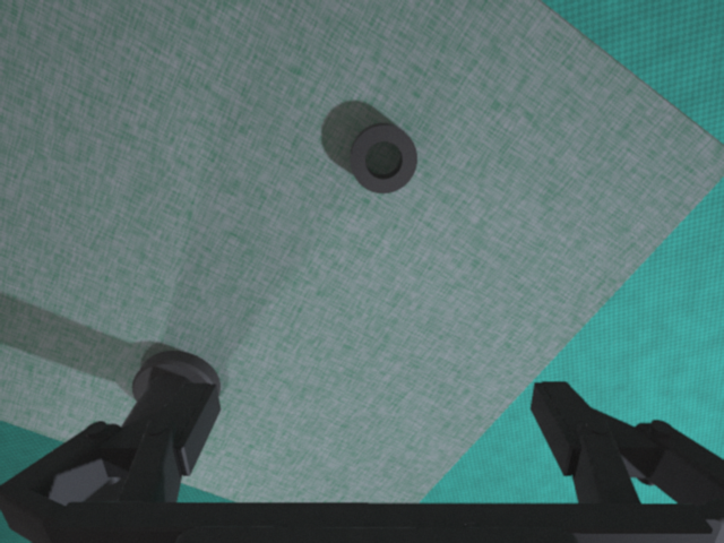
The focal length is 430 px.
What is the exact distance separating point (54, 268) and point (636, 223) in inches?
22.38

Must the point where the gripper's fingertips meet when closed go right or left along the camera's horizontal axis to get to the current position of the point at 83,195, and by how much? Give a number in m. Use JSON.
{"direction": "left", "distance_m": 0.257}

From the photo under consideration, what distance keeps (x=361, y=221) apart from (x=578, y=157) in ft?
0.672

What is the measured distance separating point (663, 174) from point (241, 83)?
38.6cm

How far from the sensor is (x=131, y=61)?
1.140 ft

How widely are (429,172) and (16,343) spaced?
463 mm

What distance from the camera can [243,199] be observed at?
1.307ft

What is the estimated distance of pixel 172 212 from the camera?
40.1 cm

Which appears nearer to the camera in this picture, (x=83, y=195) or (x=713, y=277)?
(x=83, y=195)

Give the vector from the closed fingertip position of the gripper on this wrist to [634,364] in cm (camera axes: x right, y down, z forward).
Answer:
(78.6, 23.4, 112.6)

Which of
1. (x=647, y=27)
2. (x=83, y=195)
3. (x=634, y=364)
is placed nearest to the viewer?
(x=83, y=195)

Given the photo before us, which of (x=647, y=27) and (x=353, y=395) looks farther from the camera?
(x=647, y=27)

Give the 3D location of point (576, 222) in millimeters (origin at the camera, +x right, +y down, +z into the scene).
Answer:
(207, -47, 417)

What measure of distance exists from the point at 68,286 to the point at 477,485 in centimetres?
141.8

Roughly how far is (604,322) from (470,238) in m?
0.967

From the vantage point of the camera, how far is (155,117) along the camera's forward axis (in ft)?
1.200

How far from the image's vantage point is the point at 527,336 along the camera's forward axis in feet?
1.549

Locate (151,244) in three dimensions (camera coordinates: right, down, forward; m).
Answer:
(-0.203, -0.026, 0.415)

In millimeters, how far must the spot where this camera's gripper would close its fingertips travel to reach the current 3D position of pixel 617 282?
413

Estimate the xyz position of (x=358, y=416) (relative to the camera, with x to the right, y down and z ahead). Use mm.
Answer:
(-5, 173, 515)

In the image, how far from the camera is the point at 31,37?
1.111ft

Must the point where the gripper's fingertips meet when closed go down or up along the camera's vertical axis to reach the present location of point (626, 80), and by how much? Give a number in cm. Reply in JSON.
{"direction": "up", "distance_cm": 19.7}

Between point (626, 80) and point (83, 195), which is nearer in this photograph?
point (626, 80)

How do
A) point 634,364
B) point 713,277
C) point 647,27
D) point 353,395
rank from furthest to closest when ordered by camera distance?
point 634,364 → point 713,277 → point 647,27 → point 353,395

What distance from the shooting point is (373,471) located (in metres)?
0.554

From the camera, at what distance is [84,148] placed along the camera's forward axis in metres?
0.375

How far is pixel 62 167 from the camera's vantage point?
38.2cm
